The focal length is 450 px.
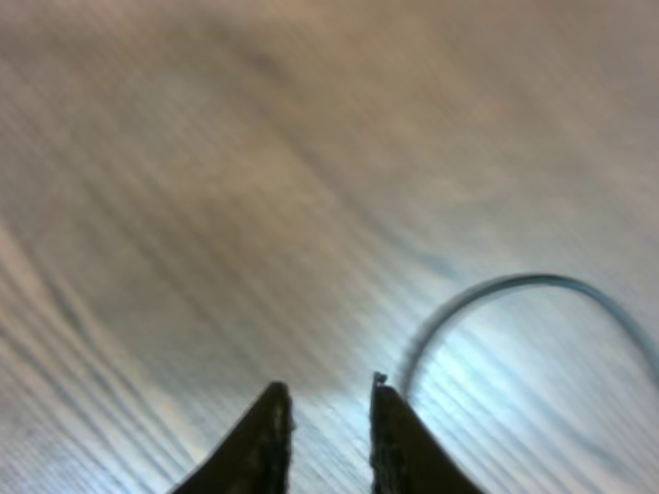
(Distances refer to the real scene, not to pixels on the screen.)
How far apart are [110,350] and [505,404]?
0.16m

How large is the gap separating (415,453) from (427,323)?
0.12 metres

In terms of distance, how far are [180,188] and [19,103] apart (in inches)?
2.81

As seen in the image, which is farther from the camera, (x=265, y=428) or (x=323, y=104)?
(x=323, y=104)

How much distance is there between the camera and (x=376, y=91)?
185mm

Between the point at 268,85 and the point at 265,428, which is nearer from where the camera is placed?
the point at 265,428

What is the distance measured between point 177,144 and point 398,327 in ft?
0.38

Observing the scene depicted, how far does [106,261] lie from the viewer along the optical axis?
0.585 feet

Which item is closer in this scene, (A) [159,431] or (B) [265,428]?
(B) [265,428]

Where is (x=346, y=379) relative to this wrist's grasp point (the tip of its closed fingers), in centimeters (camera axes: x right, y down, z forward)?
(0.7, 2.0, 8.7)

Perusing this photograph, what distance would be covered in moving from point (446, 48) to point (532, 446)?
172 mm

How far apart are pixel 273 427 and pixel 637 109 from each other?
0.675 feet

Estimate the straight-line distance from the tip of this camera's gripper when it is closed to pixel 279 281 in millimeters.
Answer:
91

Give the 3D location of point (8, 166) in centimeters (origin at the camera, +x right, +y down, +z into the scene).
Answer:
(-12.7, -3.2, 17.7)

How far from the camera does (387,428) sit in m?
0.07

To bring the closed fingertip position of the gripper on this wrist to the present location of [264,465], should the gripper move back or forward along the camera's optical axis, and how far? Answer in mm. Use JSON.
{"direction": "back", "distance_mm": 27}

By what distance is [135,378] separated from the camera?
0.18 m

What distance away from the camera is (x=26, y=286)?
0.579ft

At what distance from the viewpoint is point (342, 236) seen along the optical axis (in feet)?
0.60

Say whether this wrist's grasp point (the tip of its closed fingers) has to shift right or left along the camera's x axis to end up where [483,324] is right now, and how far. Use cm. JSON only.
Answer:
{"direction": "right", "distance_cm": 6.4}

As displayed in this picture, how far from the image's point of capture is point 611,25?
191 mm

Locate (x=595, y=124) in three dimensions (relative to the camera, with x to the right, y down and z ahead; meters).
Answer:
(0.115, -0.053, 0.190)

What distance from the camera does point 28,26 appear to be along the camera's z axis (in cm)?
17.8

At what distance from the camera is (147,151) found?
0.589 feet

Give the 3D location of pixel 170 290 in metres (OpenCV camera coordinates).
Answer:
(-0.063, 0.017, 0.179)
